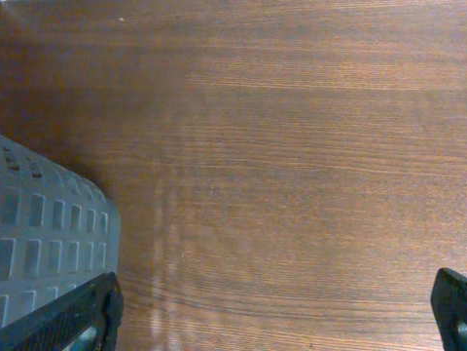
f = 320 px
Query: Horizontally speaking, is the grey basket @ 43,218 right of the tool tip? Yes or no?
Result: no
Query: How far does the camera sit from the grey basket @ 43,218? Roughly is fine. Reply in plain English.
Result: Depth: 24 centimeters.
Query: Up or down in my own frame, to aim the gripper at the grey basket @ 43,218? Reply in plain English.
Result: It's down in the gripper's frame.
